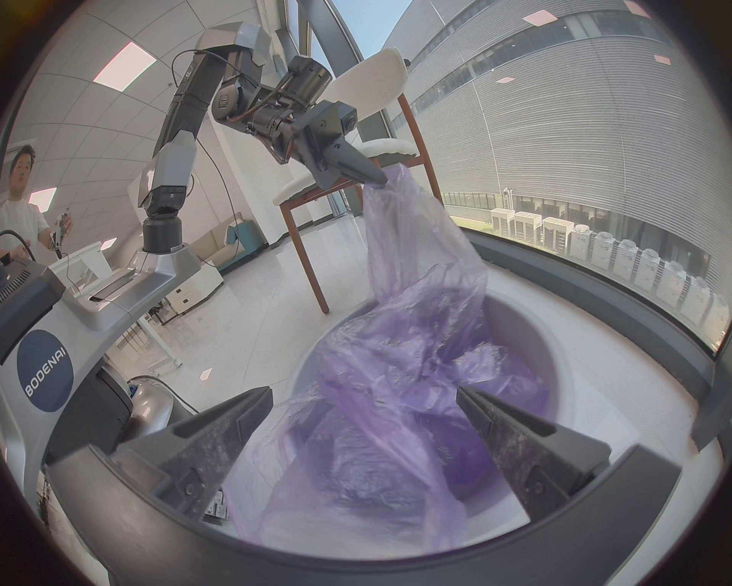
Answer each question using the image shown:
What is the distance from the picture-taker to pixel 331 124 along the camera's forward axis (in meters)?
0.17

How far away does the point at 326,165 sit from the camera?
20.1cm

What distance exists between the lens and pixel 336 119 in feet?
0.55

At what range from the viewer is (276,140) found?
18.2 centimetres

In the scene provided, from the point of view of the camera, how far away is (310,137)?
0.16 m
